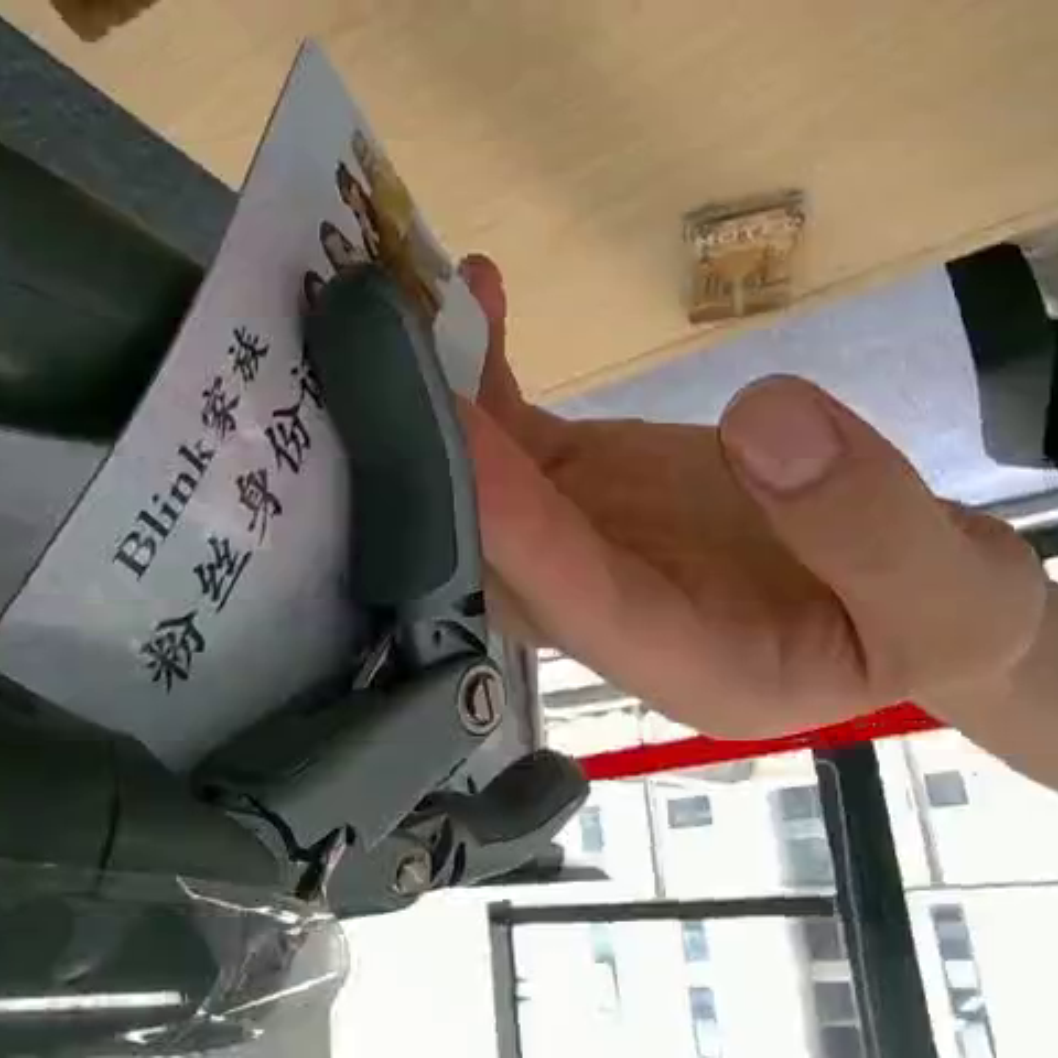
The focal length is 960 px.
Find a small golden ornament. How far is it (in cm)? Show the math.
Position in the image: (741, 252)
Edge pixels: (693, 259), (792, 254)
Span in the image = √((792 - 693)² + (259 - 254)²) = 99 px
True span ≈ 5.0 cm
Depth = focal length · true span / span in the image = 960 · 5.0 / 99 = 48.5 cm
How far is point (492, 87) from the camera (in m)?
0.373
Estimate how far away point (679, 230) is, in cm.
45.8
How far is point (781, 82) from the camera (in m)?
0.377
